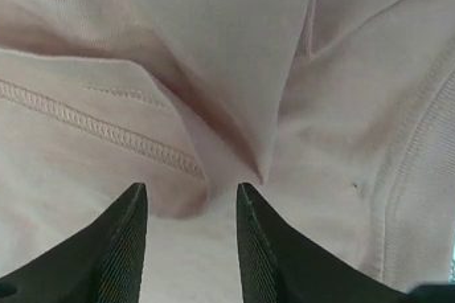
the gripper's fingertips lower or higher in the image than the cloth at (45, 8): lower
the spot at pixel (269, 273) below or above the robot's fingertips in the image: below
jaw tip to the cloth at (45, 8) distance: 7.2 centimetres
